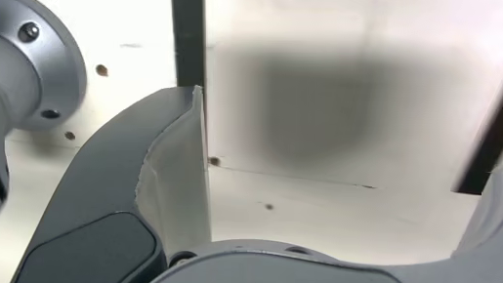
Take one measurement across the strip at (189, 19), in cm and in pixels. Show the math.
Real size ≈ 2.0 cm
Edges: (172, 20), (204, 19)
Size in pixels = √((204 - 172)² + (20 - 19)²) = 32 px
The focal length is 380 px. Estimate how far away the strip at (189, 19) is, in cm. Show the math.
Depth = focal length · real size / size in pixels = 380 · 2.0 / 32 = 23.8 cm
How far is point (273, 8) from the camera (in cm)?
21.3
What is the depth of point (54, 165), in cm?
32.3
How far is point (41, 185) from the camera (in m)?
0.34
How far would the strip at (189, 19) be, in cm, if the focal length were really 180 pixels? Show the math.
Depth = focal length · real size / size in pixels = 180 · 2.0 / 32 = 11.2 cm
